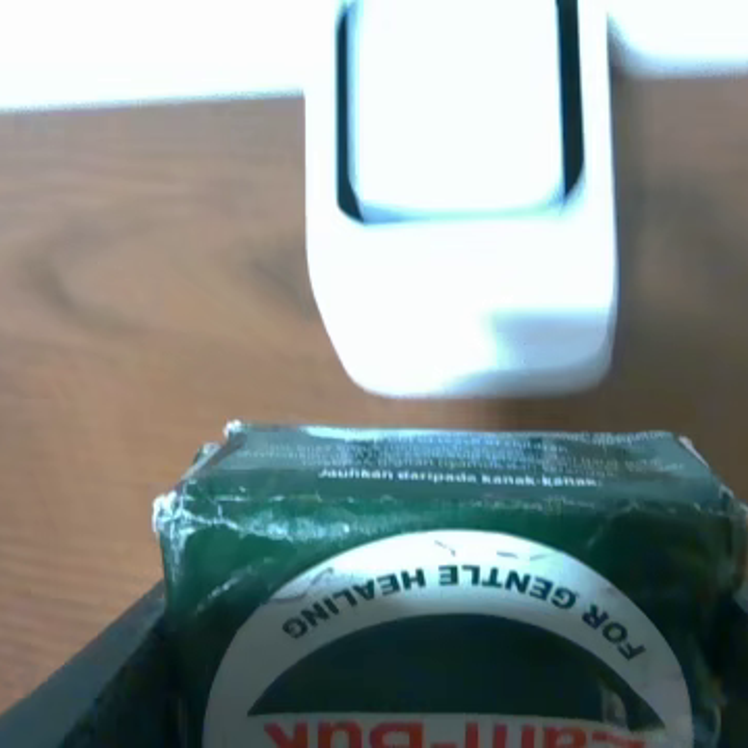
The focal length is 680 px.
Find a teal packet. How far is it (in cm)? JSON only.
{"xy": [451, 589], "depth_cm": 6.9}
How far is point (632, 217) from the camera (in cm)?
26.4
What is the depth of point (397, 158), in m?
0.186
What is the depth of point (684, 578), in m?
0.069
